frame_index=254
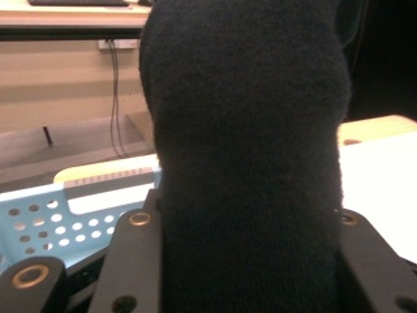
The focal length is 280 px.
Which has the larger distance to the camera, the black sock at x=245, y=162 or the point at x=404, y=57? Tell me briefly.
The point at x=404, y=57 is more distant.
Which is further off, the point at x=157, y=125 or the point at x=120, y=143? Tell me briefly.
The point at x=120, y=143 sits farther back.
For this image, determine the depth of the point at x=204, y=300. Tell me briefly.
It's about 64 mm away.
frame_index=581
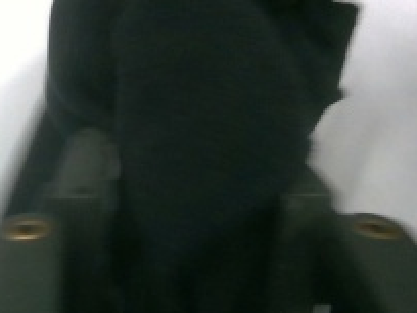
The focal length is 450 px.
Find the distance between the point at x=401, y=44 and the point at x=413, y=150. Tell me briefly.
Just about 98 mm.
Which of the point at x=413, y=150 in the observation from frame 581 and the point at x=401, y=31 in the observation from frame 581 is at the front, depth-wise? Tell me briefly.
the point at x=413, y=150 in the observation from frame 581
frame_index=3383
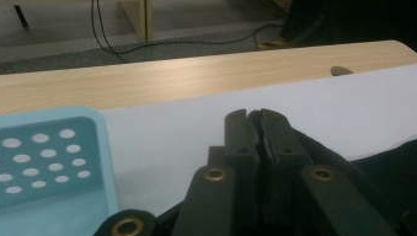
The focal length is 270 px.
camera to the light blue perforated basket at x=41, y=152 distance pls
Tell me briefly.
183 mm, roughly.
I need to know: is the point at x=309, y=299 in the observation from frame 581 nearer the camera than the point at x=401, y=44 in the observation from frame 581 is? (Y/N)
Y
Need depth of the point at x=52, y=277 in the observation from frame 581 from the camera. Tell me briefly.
Looks like 60 mm.
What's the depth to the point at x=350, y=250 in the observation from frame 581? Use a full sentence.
The camera is 70 mm from the point at x=350, y=250 in the observation from frame 581.
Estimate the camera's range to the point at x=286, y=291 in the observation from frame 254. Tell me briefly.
About 61 mm from the camera.
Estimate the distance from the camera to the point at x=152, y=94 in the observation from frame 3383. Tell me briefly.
342 mm or so.
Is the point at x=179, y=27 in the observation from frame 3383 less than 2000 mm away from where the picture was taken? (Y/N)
Y
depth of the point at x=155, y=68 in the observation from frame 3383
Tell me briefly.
Approximately 378 mm.
